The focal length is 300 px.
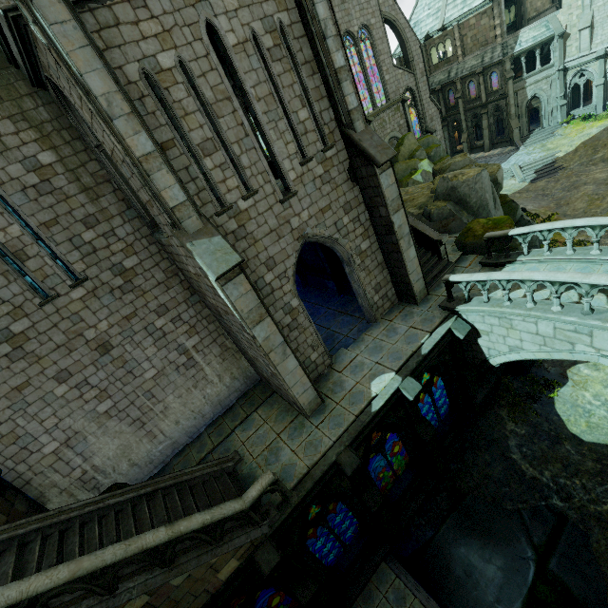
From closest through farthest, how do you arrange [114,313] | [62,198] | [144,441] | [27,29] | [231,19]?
[27,29]
[231,19]
[62,198]
[114,313]
[144,441]

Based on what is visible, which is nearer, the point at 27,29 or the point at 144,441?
the point at 27,29

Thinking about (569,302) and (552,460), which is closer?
(569,302)

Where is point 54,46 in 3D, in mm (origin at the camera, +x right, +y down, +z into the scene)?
(-4887, -5054, 5957)

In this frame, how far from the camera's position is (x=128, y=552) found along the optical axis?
6145 millimetres

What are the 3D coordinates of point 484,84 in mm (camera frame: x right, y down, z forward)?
(20855, -25343, 35031)

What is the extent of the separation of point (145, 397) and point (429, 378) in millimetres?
11087

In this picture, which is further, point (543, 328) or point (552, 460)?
point (552, 460)

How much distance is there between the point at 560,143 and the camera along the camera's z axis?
31766 mm

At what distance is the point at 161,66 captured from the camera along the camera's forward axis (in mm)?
7285

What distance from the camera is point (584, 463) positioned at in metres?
11.5

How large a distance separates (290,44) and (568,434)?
17.5 metres

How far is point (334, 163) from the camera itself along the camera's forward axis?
10.6m

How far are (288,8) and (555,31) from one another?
3890 centimetres

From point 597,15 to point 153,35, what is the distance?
4340cm

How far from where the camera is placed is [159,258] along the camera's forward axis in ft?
36.2

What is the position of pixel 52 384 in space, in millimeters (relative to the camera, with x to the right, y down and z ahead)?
(-8111, 2591, 9812)

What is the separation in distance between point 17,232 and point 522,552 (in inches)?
757

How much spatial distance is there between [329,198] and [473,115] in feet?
128

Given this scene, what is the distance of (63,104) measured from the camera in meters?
8.40

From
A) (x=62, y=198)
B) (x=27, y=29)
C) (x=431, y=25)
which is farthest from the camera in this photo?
(x=431, y=25)

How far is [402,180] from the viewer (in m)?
30.2

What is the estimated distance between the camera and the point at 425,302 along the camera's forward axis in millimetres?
13062
